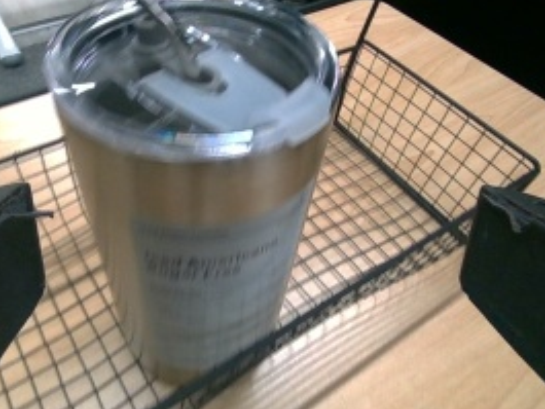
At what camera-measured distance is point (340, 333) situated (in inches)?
10.74

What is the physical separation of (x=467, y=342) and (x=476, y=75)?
0.302m

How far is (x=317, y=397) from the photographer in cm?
24.7

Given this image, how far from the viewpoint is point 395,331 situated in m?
0.280

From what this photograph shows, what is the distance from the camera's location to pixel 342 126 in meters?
0.394

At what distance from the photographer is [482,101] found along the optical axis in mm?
448

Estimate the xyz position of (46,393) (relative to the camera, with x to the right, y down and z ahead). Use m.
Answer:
(-0.121, 0.101, 0.225)

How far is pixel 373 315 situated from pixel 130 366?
0.489ft

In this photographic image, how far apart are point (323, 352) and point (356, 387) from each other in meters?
0.025

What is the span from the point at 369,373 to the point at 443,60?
356mm

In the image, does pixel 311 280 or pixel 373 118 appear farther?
pixel 373 118

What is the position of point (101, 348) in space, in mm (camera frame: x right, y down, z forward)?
(-97, 82, 244)

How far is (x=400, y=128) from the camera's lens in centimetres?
40.7

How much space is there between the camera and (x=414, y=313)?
290 millimetres

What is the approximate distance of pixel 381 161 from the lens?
0.372 m

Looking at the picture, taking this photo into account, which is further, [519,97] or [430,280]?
[519,97]

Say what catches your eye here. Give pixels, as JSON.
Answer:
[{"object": "steel tumbler", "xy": [192, 175]}]
